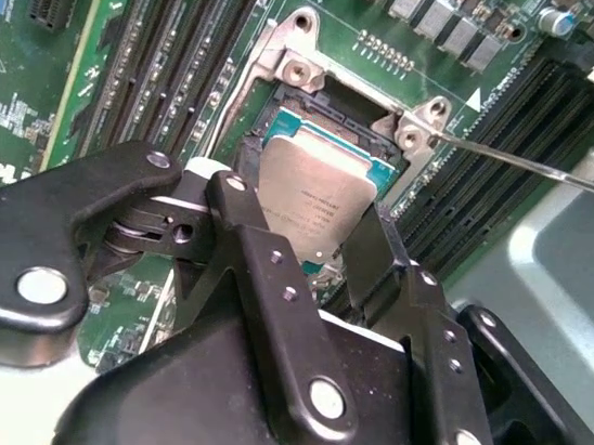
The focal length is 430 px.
[INFO] measured depth of the thin metal locking lever at pixel x=538, y=169: 11.5cm.
[INFO] distance point x=216, y=390 to the thin metal locking lever at pixel x=538, y=169: 10.0cm.
[INFO] greater camera distance (point x=162, y=22, point x=318, y=360): Point x=162, y=22.
